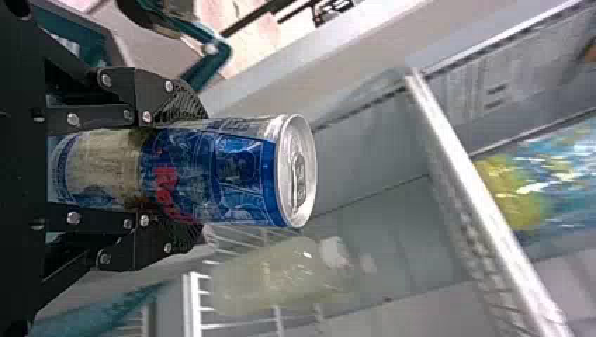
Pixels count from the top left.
1. Along the viewing direction, how far away is point <346, 263>?
308 millimetres
2. Estimate the camera's range to point <239, 267>.
331 millimetres
3. Need depth of point <316, 264> from the camera.
308 millimetres
4. Give an estimate of the distance between point <442, 281> and point <239, 267>.
372 millimetres
5. Determine whether point <571, 239> is positioned at a distance of less than 200 millimetres from the camera.
no
